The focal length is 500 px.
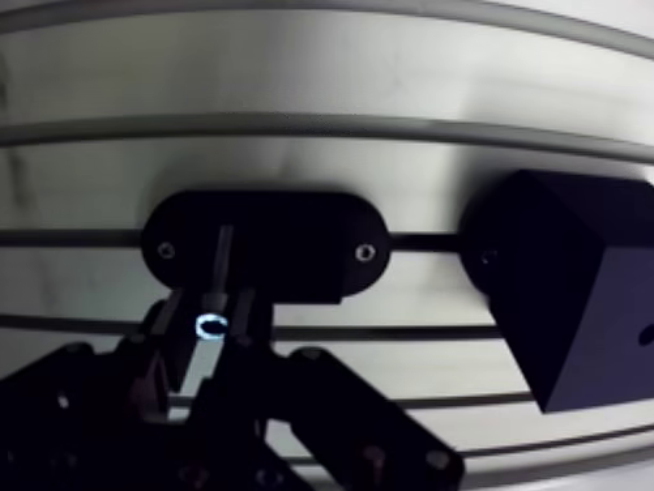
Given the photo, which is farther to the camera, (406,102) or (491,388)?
(491,388)

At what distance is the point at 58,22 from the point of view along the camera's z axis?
16.4cm

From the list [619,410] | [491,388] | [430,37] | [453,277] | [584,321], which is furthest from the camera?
[619,410]

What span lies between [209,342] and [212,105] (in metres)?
0.116

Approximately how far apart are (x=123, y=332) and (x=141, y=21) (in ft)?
0.489

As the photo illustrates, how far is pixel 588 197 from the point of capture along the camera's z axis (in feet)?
0.582

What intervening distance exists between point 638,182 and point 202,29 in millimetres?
203

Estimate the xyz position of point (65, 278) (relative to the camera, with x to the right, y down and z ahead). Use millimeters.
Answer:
(-124, 15, 215)

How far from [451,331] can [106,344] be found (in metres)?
0.177

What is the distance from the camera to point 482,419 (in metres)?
0.274

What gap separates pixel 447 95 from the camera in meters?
0.187

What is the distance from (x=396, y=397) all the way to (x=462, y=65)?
6.77 inches

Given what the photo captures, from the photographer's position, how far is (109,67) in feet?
0.566

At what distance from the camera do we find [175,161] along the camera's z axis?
0.193 meters

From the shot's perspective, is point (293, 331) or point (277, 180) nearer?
point (277, 180)

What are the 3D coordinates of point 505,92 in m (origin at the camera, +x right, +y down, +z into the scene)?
(0.072, -0.062, 0.186)

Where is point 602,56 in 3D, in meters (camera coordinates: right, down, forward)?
(0.118, -0.081, 0.179)

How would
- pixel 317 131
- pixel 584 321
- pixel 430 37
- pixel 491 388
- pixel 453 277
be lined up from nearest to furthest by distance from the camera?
pixel 584 321 → pixel 430 37 → pixel 317 131 → pixel 453 277 → pixel 491 388

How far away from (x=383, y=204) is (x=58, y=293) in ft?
0.525

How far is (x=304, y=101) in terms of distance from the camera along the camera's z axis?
0.185 metres

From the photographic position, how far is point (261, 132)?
0.634 feet

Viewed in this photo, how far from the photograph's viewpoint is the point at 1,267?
210 millimetres

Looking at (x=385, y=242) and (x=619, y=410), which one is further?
(x=619, y=410)
